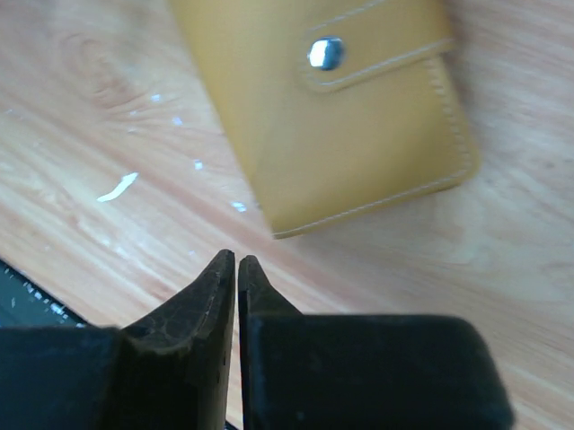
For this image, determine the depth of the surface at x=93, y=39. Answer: ~0.167 meters
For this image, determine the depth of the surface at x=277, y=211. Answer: ~0.144 meters
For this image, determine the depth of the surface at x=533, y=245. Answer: ~0.136 meters
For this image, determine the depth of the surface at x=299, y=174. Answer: ~0.135 meters
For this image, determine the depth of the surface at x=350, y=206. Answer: ~0.134 meters
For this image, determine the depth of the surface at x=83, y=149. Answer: ~0.193 meters
